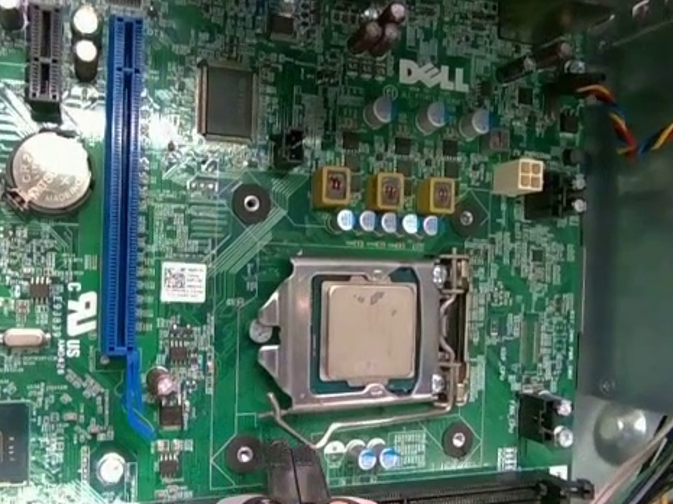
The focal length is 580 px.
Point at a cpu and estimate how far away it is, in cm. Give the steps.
Location: (371, 330)
Edges: (369, 283), (369, 381)
Apparent size = 381 - 283 = 98 px
True size: about 3.1 cm
Distance = focal length * true size / apparent size = 580 * 3.1 / 98 = 18.3 cm
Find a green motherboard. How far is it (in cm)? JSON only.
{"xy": [194, 422], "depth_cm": 17.0}
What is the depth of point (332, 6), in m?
0.179
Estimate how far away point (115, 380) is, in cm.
16.3
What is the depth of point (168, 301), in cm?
16.7
